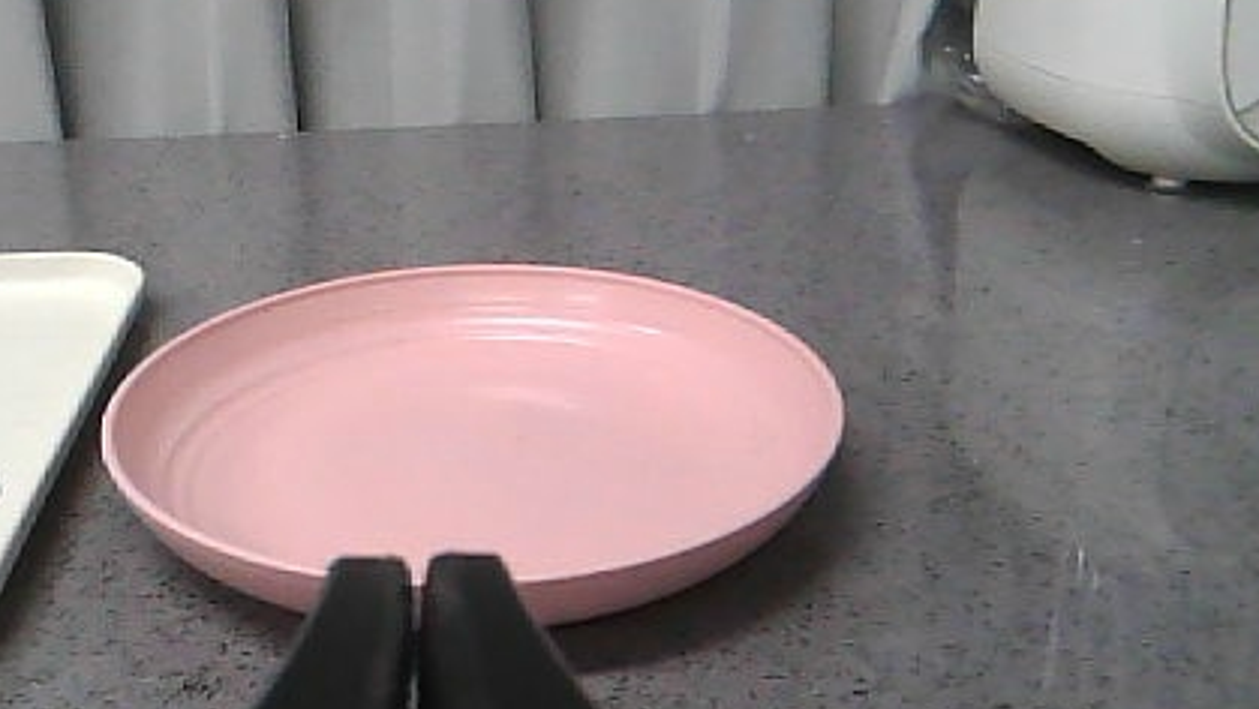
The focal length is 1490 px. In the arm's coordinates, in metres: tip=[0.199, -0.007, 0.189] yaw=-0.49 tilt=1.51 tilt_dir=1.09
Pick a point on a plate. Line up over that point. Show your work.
Plate: pixel (590, 428)
Going straight down, the gripper lands: below the picture
Gap right in the picture ~ 0.044 m
Gap up in the picture ~ 0.279 m
Picture right, in the arm's axes = (cos(yaw), sin(yaw)) = (cos(-0.49), sin(-0.49)) = (0.882, -0.471)
Picture up, in the arm's axes = (-sin(yaw), cos(yaw)) = (0.471, 0.882)
Move = gap right * picture right + gap up * picture up = 0.044 * (0.882, -0.471) + 0.279 * (0.471, 0.882) = (0.170, 0.225) m
New position = tip + move = (0.199, -0.007) + (0.170, 0.225) = (0.369, 0.218) m
Distance to move = sqrt(0.170**2 + 0.225**2) = 0.282 m
Already lined up (within 0.02 m)? 0.282 >= 0.02, so no
